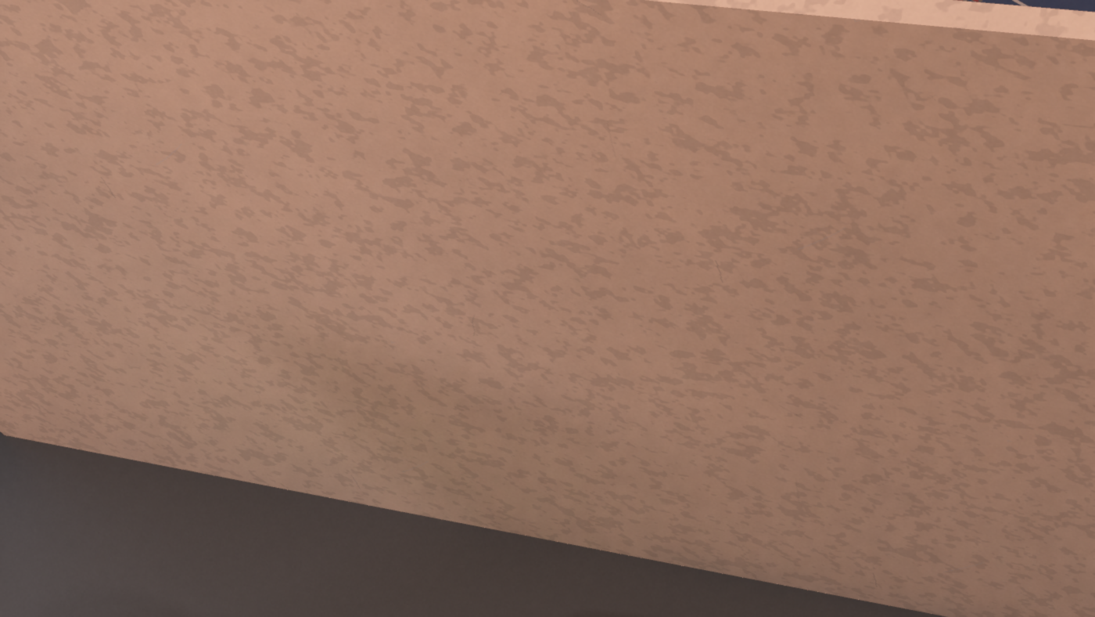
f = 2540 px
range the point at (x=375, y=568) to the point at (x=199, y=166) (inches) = 6.1
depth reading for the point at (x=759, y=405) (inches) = 18.9
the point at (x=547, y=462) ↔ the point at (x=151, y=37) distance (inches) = 6.0
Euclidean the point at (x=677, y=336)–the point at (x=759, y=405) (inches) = 1.0
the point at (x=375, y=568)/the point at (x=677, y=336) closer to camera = point at (x=677, y=336)
